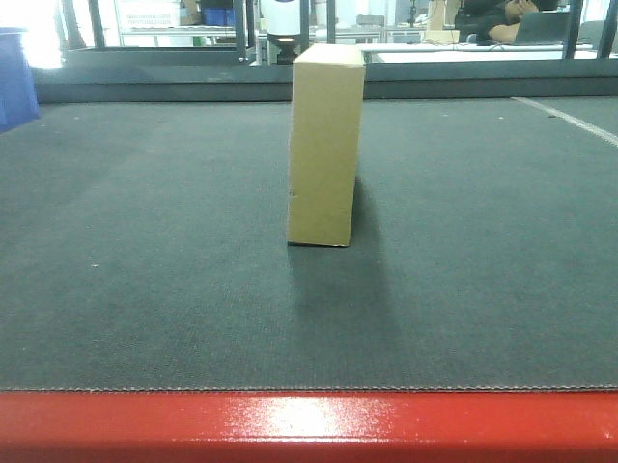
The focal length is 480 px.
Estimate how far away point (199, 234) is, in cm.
45.6
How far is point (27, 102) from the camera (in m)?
0.902
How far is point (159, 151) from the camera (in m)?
0.745
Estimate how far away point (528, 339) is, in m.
0.294
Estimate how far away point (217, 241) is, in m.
0.437
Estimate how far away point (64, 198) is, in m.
0.561
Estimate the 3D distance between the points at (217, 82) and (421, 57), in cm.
240.4
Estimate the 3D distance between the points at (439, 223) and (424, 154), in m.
0.262
